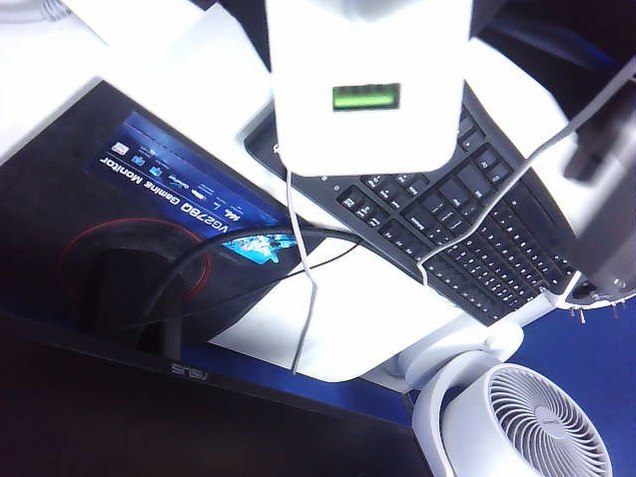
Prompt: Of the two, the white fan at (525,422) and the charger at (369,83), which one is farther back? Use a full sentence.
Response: Given the white fan at (525,422) and the charger at (369,83), the farther one from the lens is the white fan.

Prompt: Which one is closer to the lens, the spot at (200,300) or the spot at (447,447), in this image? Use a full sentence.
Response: Between the spot at (200,300) and the spot at (447,447), the one closer to the camera is the spot at (200,300).

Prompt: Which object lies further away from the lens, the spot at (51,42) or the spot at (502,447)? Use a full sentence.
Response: In this photo, of the spot at (51,42) and the spot at (502,447), the more distant one is the spot at (502,447).

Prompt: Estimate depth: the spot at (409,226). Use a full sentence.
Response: The spot at (409,226) is at a depth of 43.9 centimetres.

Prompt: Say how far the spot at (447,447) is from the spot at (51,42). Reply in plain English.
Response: Straight-line distance, the spot at (447,447) to the spot at (51,42): 62.7 centimetres.

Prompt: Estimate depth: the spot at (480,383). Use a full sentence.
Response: From the lens, the spot at (480,383) is about 62.8 centimetres away.

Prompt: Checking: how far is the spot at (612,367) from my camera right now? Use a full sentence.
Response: The camera is separated from the spot at (612,367) by 67.4 centimetres.

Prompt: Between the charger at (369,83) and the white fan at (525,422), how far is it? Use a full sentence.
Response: As the crow flies, the white fan at (525,422) to the charger at (369,83) is 65.2 centimetres.

